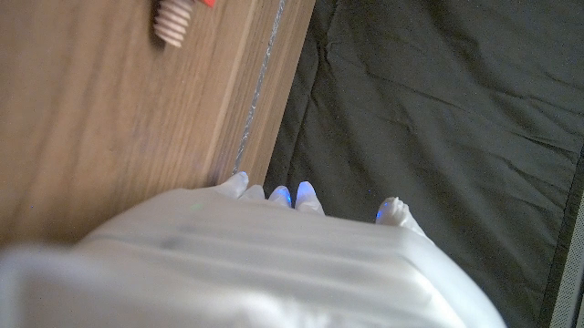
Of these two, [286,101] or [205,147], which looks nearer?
[205,147]

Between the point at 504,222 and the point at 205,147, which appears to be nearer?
the point at 205,147

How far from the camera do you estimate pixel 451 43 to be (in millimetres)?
536

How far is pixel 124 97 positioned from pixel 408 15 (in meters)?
0.682

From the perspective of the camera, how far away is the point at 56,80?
0.062 metres

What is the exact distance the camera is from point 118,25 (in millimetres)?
74

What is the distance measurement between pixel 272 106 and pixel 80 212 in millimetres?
311

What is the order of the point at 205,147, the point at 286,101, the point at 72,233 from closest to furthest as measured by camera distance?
the point at 72,233
the point at 205,147
the point at 286,101

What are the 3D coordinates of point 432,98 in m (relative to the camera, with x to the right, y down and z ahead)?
(0.360, -0.174, 0.530)

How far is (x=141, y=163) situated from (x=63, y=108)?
0.042 m

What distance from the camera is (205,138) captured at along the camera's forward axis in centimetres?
16.1

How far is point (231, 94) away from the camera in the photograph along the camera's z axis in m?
0.183

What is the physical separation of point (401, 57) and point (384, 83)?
0.077 m

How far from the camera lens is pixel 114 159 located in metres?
0.088

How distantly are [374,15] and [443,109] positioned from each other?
292 millimetres

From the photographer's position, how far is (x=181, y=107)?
0.122 metres

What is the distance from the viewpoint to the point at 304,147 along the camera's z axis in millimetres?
518

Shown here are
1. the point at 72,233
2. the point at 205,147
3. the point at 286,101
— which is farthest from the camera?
the point at 286,101

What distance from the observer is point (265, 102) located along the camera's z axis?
304mm

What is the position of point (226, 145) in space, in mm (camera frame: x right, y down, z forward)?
(-70, -24, 206)

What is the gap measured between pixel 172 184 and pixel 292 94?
436 mm

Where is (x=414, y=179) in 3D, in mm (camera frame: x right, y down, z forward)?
(307, 20, 522)
